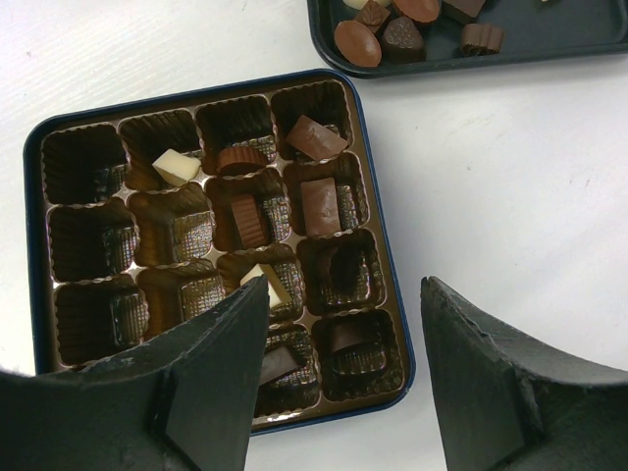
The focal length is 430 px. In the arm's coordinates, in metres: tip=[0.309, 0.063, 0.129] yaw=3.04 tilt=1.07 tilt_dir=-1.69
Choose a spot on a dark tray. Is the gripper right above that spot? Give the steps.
Dark tray: pixel (559, 28)
Where the gripper would land: (341, 296)
Error right in the image ≈ 0.156 m
Error up in the image ≈ 0.188 m
Image right, in the arm's axes = (cos(yaw), sin(yaw)) = (cos(3.04), sin(3.04)) = (-0.995, 0.101)
Image up, in the arm's axes = (-sin(yaw), cos(yaw)) = (-0.101, -0.995)
Move = error right * image right + error up * image up = 0.156 * (-0.995, 0.101) + 0.188 * (-0.101, -0.995) = (-0.174, -0.171) m
Target = tip + move = (0.309, 0.063) + (-0.174, -0.171) = (0.135, -0.108) m
Distance to move = sqrt((-0.174)^2 + (-0.171)^2) = 0.244 m
Lined up (within 0.02 m)? 0.244 >= 0.02, so no
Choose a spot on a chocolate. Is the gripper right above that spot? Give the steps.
Chocolate: pixel (403, 46)
Where the gripper would land: (341, 296)
Error right in the image ≈ 0.041 m
Error up in the image ≈ 0.165 m
Image right, in the arm's axes = (cos(yaw), sin(yaw)) = (cos(3.04), sin(3.04)) = (-0.995, 0.101)
Image up, in the arm's axes = (-sin(yaw), cos(yaw)) = (-0.101, -0.995)
Move = error right * image right + error up * image up = 0.041 * (-0.995, 0.101) + 0.165 * (-0.101, -0.995) = (-0.057, -0.160) m
Target = tip + move = (0.309, 0.063) + (-0.057, -0.160) = (0.252, -0.097) m
Distance to move = sqrt((-0.057)^2 + (-0.160)^2) = 0.170 m
Lined up (within 0.02 m)? 0.170 >= 0.02, so no
